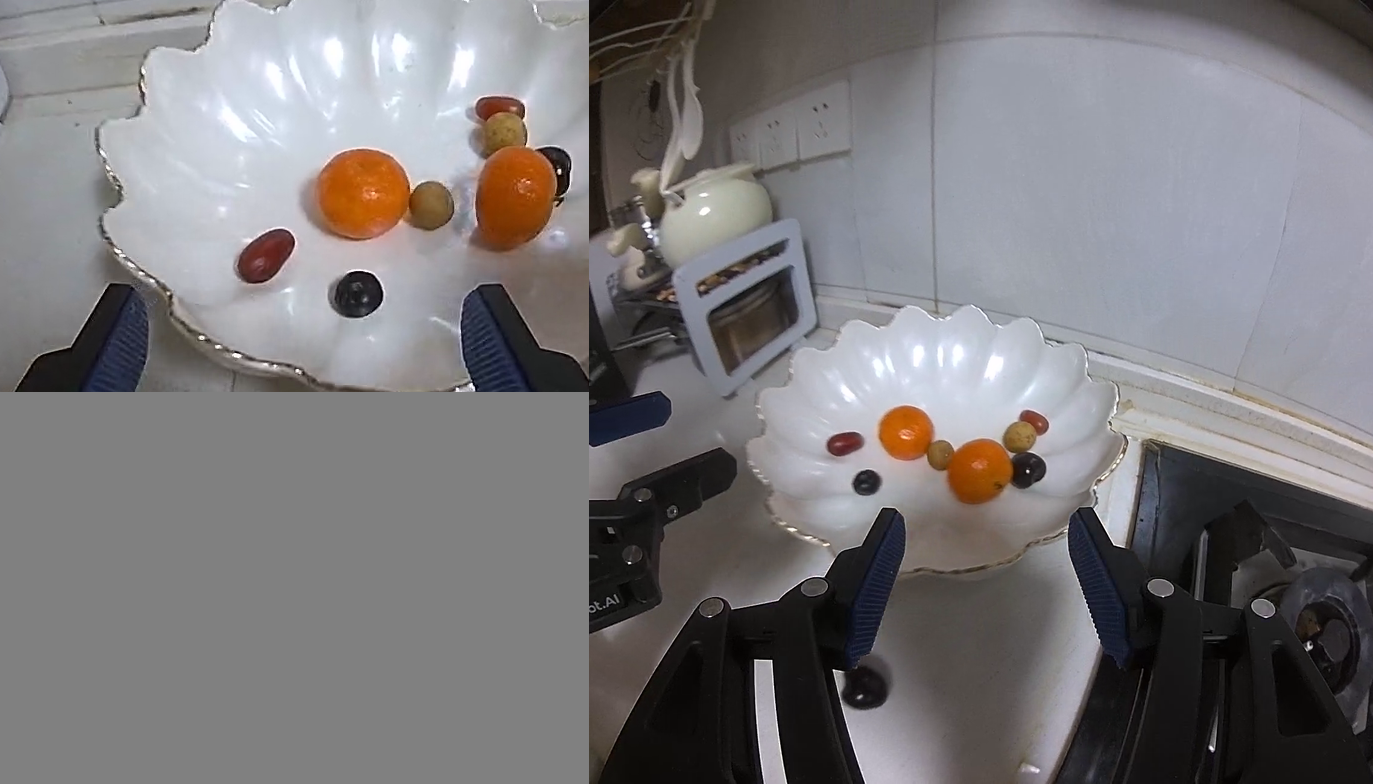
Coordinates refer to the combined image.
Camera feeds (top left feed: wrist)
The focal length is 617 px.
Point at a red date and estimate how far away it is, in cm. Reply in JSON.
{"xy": [264, 255], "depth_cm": 28.1}
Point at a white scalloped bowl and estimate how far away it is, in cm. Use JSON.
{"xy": [392, 57], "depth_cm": 38.3}
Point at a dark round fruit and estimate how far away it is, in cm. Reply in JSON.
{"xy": [357, 292], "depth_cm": 26.4}
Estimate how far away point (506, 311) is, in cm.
10.4
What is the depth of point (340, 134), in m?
0.363
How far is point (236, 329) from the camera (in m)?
0.243
